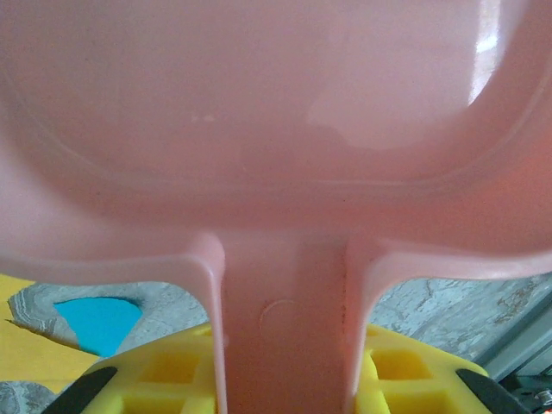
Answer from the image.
(1) Distance between the surface at x=4, y=316 and the surface at x=230, y=47 please
In cm, please. Leave out the unit.
Solution: 15.3
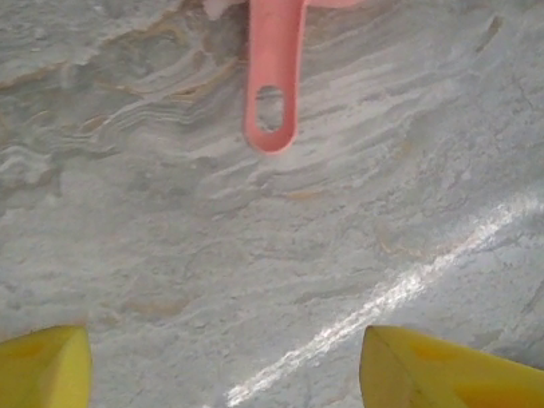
(2) Distance between the surface at x=107, y=285 and the surface at x=378, y=16 please
In cm, please. Leave out the unit.
Solution: 20.5
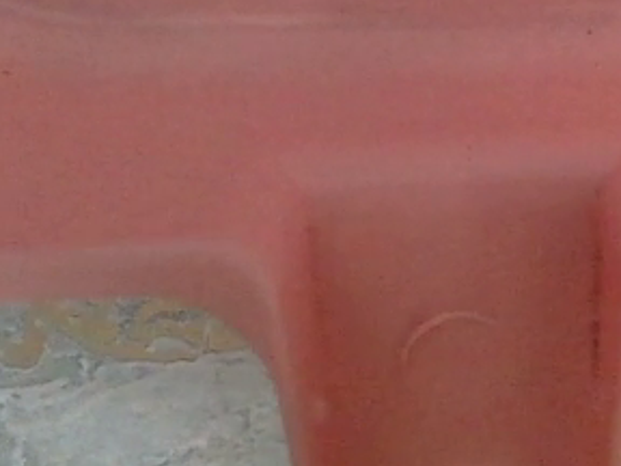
(3) Distance between the surface at x=5, y=311 and the surface at x=514, y=152 please
In cm, please. Leave out the unit.
Solution: 7.0
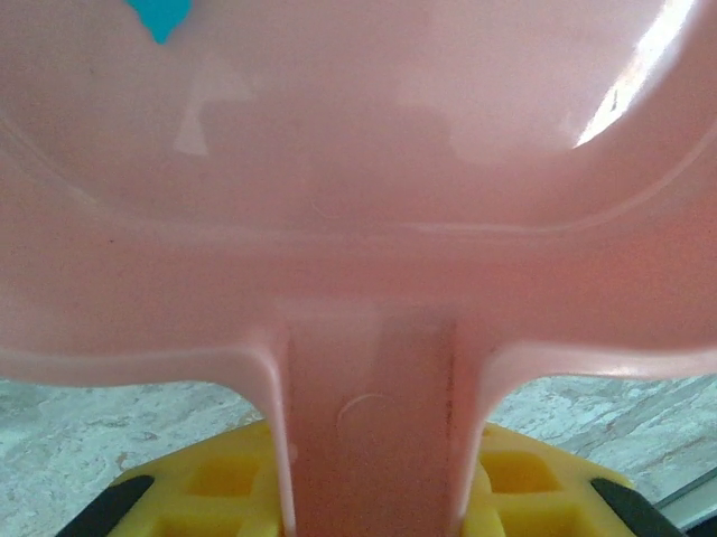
(4) Distance between the surface at x=212, y=143 and the surface at x=86, y=464 please
In cm, please. Leave out the unit.
Solution: 11.4
